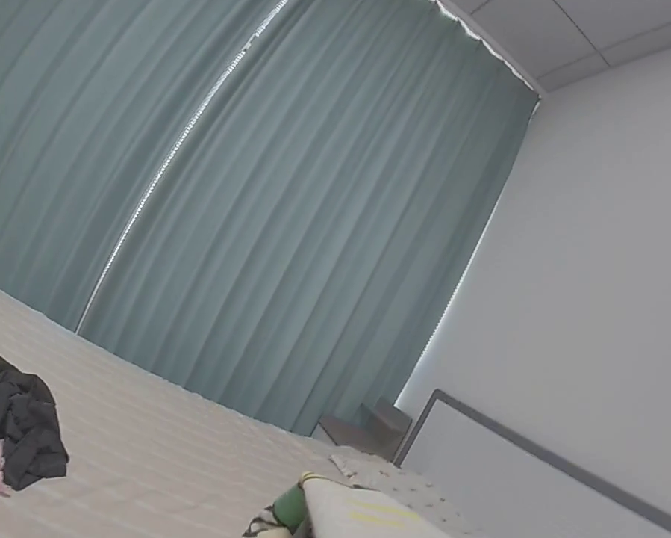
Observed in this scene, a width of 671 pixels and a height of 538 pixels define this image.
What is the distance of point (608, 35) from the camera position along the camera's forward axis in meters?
1.64

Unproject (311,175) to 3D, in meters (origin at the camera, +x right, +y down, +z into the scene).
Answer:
(-0.119, -0.461, 1.885)

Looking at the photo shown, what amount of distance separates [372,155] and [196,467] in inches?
64.50

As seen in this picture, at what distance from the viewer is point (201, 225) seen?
68.18 inches

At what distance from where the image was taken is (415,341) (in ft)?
6.97

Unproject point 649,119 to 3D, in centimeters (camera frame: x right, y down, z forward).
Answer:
(143.9, -71.7, 141.3)

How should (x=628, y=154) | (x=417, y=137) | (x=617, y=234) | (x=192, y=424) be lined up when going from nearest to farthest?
(x=192, y=424) → (x=617, y=234) → (x=628, y=154) → (x=417, y=137)

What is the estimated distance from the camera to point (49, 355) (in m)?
1.03

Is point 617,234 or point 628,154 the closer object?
point 617,234

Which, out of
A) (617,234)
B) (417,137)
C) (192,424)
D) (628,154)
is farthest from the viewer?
(417,137)

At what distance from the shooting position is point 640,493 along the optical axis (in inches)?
30.53

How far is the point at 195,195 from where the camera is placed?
171.8 cm

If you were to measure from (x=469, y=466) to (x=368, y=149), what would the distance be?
5.145ft

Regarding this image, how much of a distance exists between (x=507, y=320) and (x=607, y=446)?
2.541ft

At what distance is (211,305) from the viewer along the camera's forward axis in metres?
1.76

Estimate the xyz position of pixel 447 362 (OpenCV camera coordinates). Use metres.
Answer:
(0.566, 0.471, 1.875)

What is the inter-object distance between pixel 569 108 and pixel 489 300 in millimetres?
1300

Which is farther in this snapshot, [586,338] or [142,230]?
[142,230]

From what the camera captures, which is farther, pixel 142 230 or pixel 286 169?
pixel 286 169

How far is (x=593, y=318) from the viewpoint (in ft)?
4.09

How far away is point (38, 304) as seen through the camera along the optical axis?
58.92 inches

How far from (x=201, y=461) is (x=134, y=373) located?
531 millimetres

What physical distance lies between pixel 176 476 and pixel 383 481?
0.74m
